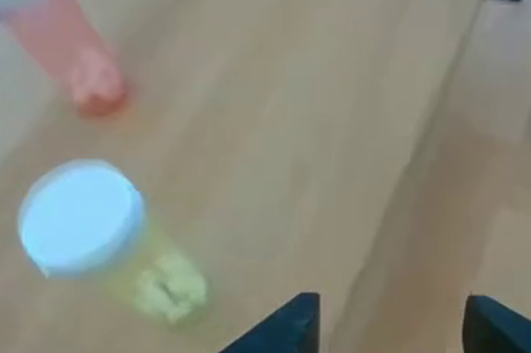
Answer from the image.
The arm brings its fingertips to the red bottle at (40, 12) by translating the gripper 111 millimetres to the left, 64 millimetres up and 89 millimetres forward.
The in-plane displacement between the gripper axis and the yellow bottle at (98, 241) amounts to 68 millimetres to the left and 10 millimetres up.
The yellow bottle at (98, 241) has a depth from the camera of 124 millimetres.
